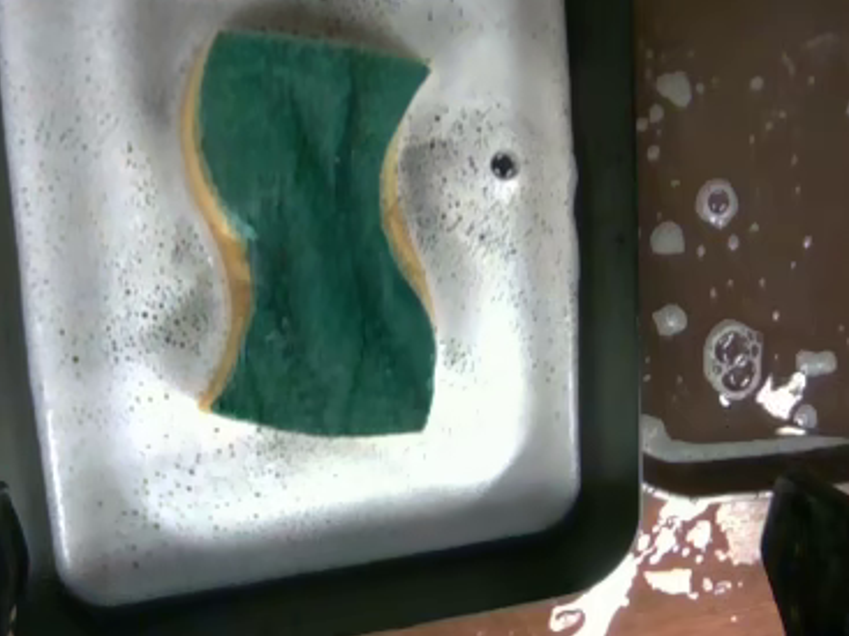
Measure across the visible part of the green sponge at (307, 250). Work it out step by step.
True size ≈ 11.5 cm
Edge pixels: (302, 38), (312, 433)
Size in the image = sqrt((312 - 302)^2 + (433 - 38)^2) = 395 px
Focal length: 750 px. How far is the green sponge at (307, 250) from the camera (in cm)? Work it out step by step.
Distance = focal length * true size / size in the image = 750 * 11.5 / 395 = 21.8 cm
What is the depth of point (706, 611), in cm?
29.5
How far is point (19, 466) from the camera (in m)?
0.225
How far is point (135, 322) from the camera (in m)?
0.232
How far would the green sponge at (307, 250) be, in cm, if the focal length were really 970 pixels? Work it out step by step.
Distance = focal length * true size / size in the image = 970 * 11.5 / 395 = 28.2 cm
